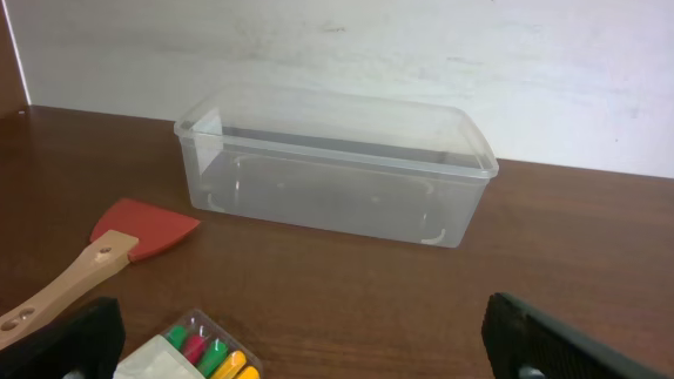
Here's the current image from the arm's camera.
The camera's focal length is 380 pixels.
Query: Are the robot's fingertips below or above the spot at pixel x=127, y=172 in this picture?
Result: The robot's fingertips appear below the spot at pixel x=127, y=172 in the picture.
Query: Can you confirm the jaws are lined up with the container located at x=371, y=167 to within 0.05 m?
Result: no
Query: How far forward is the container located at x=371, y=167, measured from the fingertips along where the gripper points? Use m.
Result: Close to 0.249 m.
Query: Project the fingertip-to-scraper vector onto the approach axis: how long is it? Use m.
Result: 0.244 m.
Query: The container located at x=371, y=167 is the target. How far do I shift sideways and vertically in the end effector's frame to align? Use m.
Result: The alignment correction needed for the container located at x=371, y=167 in the gripper frame is 0.060 m to the right and 0.071 m down.
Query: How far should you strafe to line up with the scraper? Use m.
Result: Approximately 0.164 m to the left.
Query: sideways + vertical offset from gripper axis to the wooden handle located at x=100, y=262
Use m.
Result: It's 0.177 m to the left and 0.134 m down.
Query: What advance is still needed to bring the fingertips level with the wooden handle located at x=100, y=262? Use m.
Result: It's 0.190 m.
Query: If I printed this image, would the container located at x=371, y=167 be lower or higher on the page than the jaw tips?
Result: In the image, the container located at x=371, y=167 appears higher than the jaw tips.
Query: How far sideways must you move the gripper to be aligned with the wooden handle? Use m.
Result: Roughly 0.177 m to the left.
